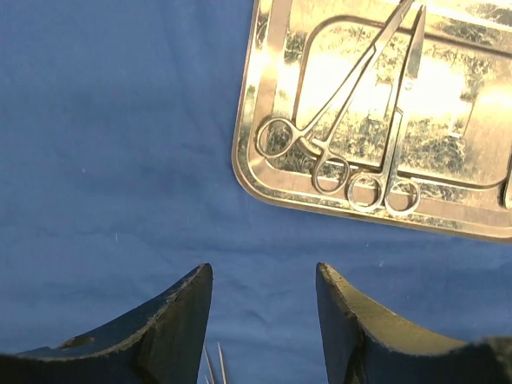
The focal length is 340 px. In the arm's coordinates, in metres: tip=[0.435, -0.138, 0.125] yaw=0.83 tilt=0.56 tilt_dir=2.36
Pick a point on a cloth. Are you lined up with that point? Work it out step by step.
Cloth: at (122, 195)
Spot straight below the gripper: (266, 206)
Error right in the picture ≈ -0.102 m
Error up in the picture ≈ 0.009 m
Picture right, in the arm's axes = (cos(yaw), sin(yaw)) = (cos(0.83), sin(0.83)) = (0.675, 0.738)
Picture up, in the arm's axes = (-sin(yaw), cos(yaw)) = (-0.738, 0.675)
Move = error right × picture right + error up × picture up = -0.102 × (0.675, 0.738) + 0.009 × (-0.738, 0.675) = (-0.075, -0.069) m
Goal = tip + move = (0.435, -0.138) + (-0.075, -0.069) = (0.360, -0.207) m
Distance to move = √((-0.075)² + (-0.069)²) = 0.102 m
Lined up (within 0.02 m)? 0.102 ≥ 0.02, so no
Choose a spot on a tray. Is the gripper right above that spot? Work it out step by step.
Tray: at (456, 93)
Spot straight below the gripper: (266, 206)
Error right in the picture ≈ 0.130 m
Error up in the picture ≈ 0.080 m
Picture right, in the arm's axes = (cos(yaw), sin(yaw)) = (cos(0.83), sin(0.83)) = (0.675, 0.738)
Picture up, in the arm's axes = (-sin(yaw), cos(yaw)) = (-0.738, 0.675)
Move = error right × picture right + error up × picture up = 0.130 × (0.675, 0.738) + 0.080 × (-0.738, 0.675) = (0.029, 0.150) m
Goal = tip + move = (0.435, -0.138) + (0.029, 0.150) = (0.464, 0.012) m
Distance to move = √(0.029² + 0.150²) = 0.153 m
Lined up (within 0.02 m)? 0.153 ≥ 0.02, so no
